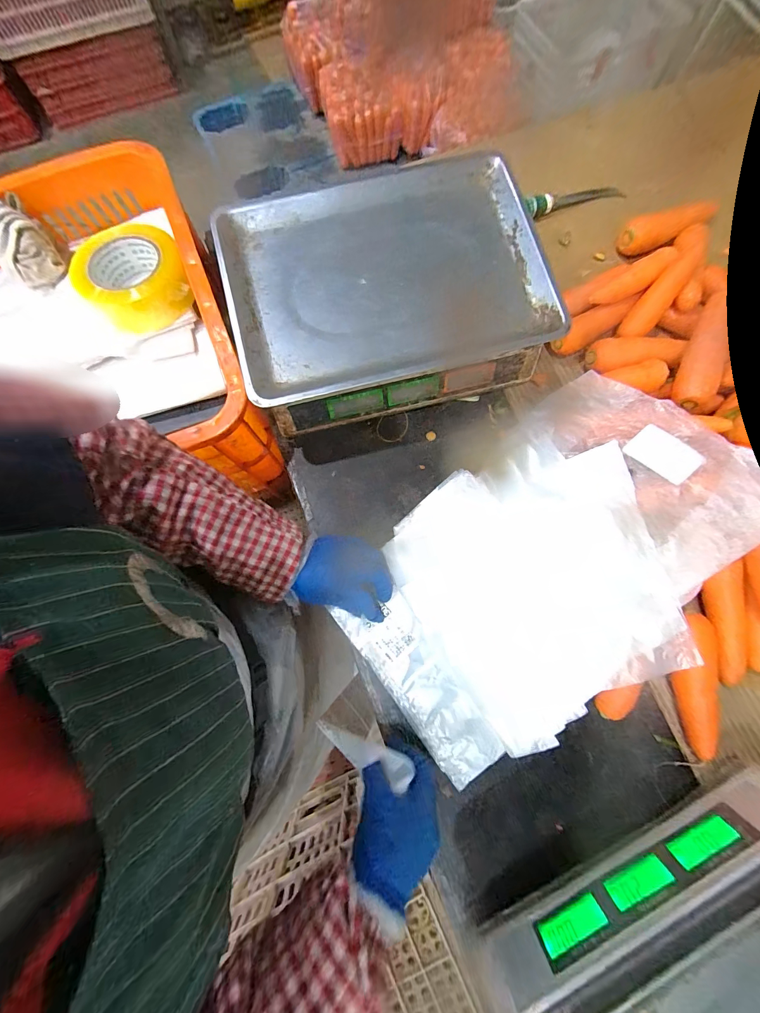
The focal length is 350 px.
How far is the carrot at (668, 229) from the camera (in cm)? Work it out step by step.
Edge pixels: (615, 248), (716, 204)
Real size ≈ 14.3 cm
Size in the image = √((716 − 615)² + (248 − 204)²) = 110 px
Depth = focal length × real size / size in the image = 350 × 14.3 / 110 = 45.5 cm
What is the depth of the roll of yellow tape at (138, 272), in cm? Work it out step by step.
Edge pixels: (68, 277), (188, 278)
Real size ≈ 14.6 cm
Size in the image = √((188 − 68)² + (278 − 277)²) = 120 px
Depth = focal length × real size / size in the image = 350 × 14.6 / 120 = 42.6 cm
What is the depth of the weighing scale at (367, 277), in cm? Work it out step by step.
Edge pixels: (231, 329), (545, 255)
Real size ≈ 39.0 cm
Size in the image = √((545 − 231)² + (329 − 255)²) = 323 px
Depth = focal length × real size / size in the image = 350 × 39.0 / 323 = 42.3 cm
